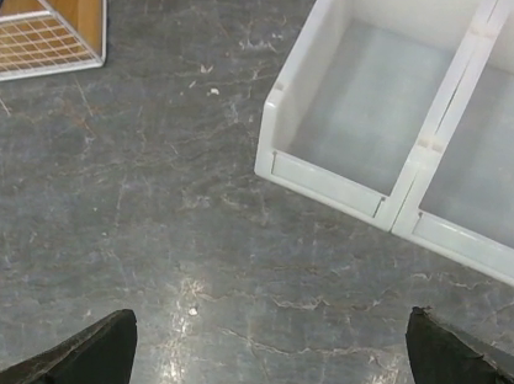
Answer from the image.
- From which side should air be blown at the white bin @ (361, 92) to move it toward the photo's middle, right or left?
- right
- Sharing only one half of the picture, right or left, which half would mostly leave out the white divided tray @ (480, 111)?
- left
